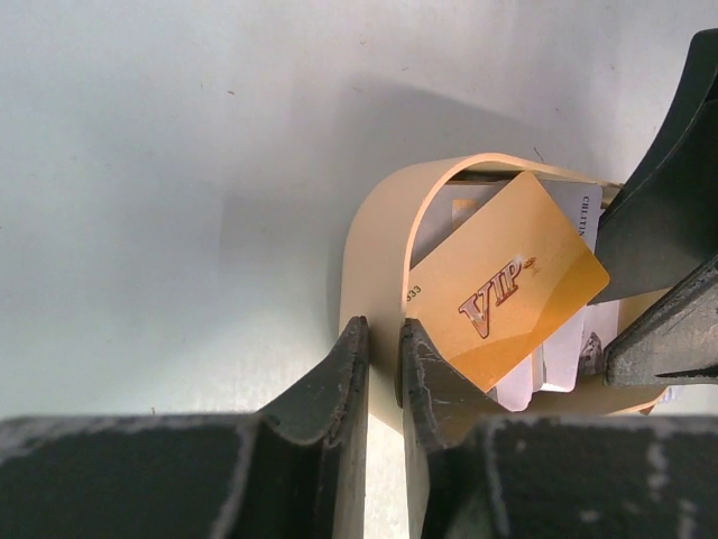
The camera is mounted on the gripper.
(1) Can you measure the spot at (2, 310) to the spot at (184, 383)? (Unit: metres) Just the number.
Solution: 0.050
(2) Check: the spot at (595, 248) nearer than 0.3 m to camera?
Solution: Yes
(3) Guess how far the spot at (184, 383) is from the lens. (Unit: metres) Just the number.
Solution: 0.150
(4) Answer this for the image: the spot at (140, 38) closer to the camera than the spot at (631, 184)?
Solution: Yes
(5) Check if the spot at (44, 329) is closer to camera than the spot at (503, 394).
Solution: Yes
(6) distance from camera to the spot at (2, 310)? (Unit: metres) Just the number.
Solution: 0.125
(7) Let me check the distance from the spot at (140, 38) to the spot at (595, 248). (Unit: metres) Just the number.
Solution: 0.168
